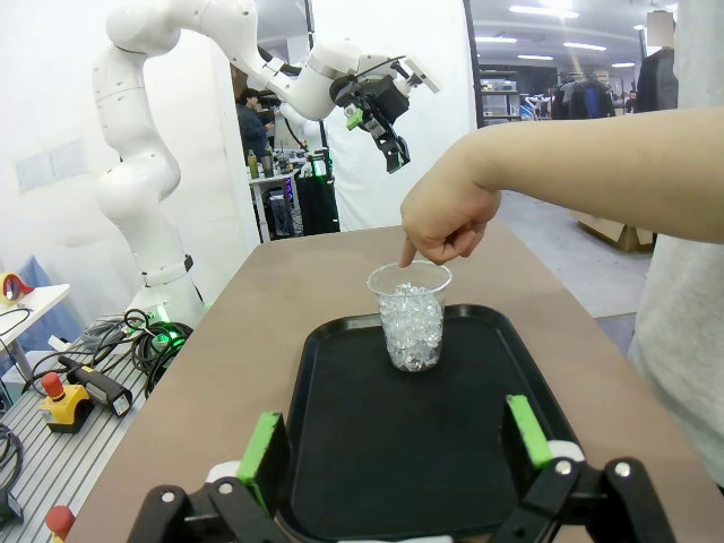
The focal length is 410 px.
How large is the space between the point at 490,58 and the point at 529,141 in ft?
18.154

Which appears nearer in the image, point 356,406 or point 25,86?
point 356,406

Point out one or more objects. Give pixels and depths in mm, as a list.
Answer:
- cup [410, 316]: 405 mm

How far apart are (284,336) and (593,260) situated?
285.2cm

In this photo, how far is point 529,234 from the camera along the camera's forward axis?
10.899 feet

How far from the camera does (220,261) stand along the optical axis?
200.4cm

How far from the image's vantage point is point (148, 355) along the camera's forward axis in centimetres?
73.3

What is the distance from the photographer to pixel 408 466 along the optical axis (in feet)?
1.048

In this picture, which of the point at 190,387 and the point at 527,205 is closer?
the point at 190,387

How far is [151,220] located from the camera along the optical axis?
2.383 feet

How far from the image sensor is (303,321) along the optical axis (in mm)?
584

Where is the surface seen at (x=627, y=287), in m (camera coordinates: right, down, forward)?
(1.760, 0.021, 2.260)

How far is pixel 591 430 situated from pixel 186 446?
0.388 m

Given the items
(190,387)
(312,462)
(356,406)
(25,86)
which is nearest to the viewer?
(312,462)

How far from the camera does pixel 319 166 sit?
270.0cm

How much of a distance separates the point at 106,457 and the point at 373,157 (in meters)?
2.255

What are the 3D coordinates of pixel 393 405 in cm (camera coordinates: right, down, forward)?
(3.8, 11.9, 39.3)

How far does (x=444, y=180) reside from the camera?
0.329 meters
